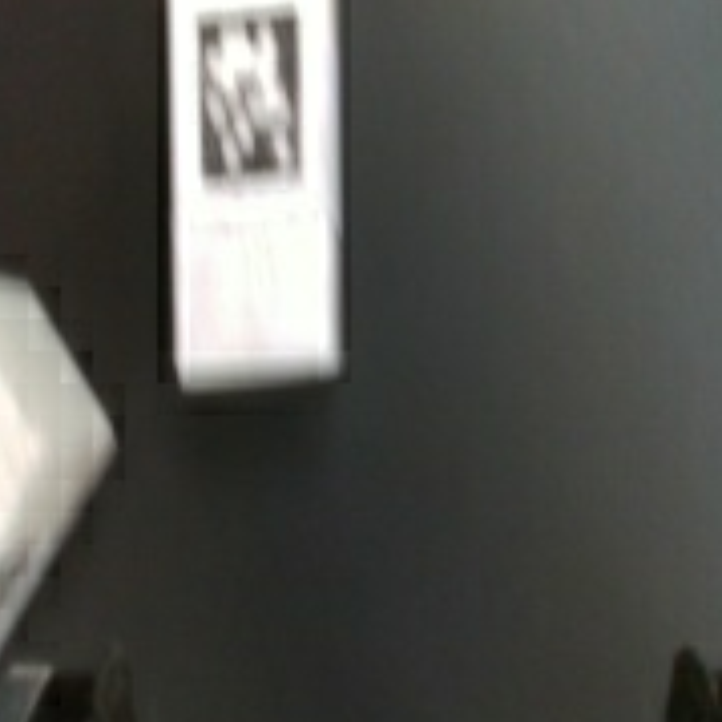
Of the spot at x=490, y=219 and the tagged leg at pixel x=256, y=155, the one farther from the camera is the spot at x=490, y=219.
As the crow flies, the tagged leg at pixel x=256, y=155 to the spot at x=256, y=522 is 5.4 centimeters.
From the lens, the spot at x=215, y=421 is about 15.4 centimeters away.
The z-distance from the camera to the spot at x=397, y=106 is 15.3 centimeters.
